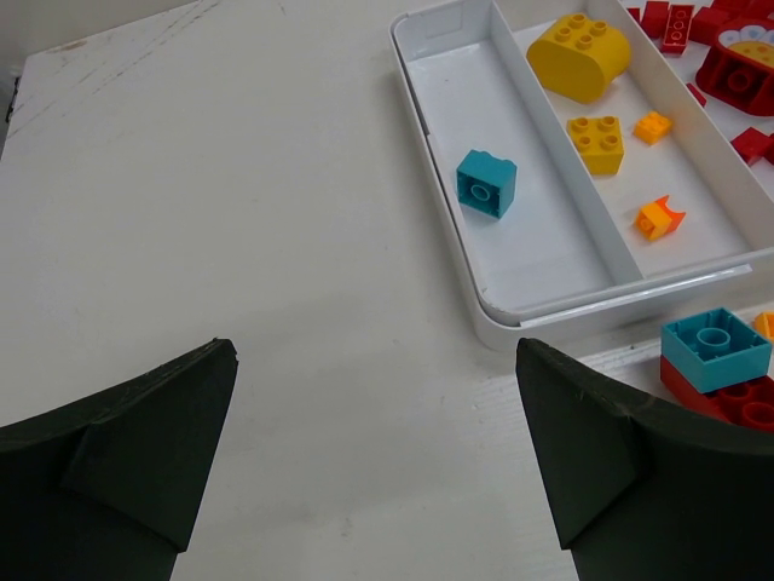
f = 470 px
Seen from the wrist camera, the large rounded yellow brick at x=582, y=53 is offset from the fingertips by 133 mm right.
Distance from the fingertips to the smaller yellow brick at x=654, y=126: 268 mm.
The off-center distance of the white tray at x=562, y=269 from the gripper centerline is 109 mm right.
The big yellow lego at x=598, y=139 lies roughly 231 mm from the fingertips.
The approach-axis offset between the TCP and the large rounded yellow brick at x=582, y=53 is 236 mm.
